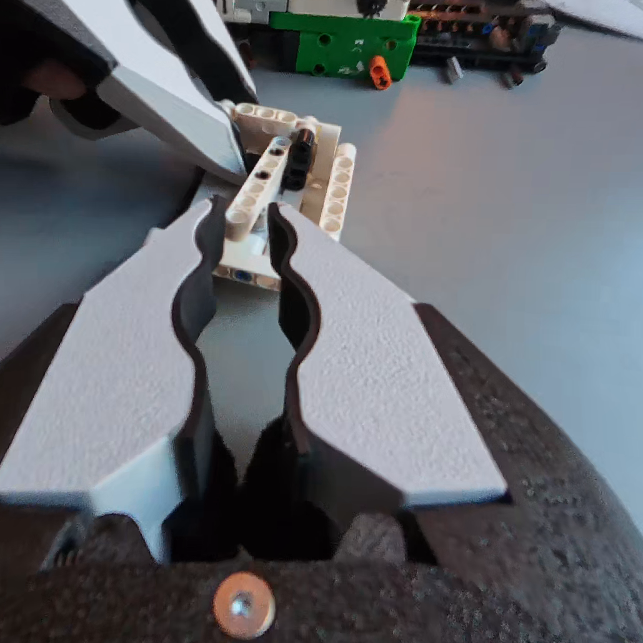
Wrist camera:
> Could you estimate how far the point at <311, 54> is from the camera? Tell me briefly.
About 23.6 centimetres from the camera.
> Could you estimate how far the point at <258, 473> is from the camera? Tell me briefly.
About 14.4 centimetres from the camera.
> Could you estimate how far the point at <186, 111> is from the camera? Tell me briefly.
About 15.3 centimetres from the camera.
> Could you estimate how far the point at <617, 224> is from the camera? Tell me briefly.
About 22.4 centimetres from the camera.
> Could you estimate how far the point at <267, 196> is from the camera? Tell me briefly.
About 16.3 centimetres from the camera.
